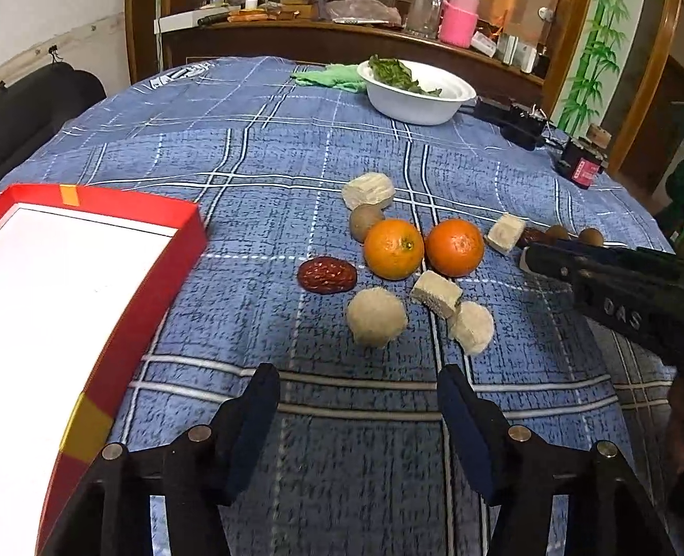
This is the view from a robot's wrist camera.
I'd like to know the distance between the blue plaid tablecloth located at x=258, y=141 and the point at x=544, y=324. 26.2 centimetres
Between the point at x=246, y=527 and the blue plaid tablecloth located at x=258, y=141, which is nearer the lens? the point at x=246, y=527
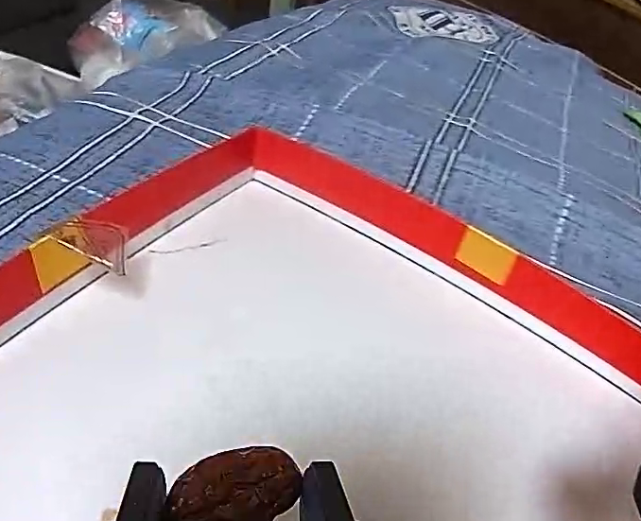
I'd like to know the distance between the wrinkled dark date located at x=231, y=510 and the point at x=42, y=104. 74.6 centimetres
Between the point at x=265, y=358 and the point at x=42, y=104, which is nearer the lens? the point at x=265, y=358
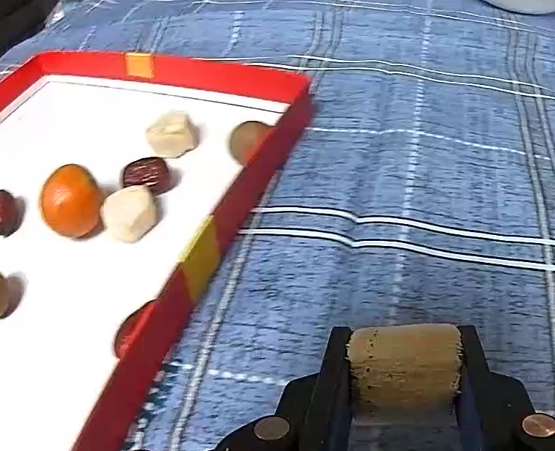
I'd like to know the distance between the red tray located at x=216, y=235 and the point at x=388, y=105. 14.8 centimetres
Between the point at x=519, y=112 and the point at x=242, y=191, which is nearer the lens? the point at x=242, y=191
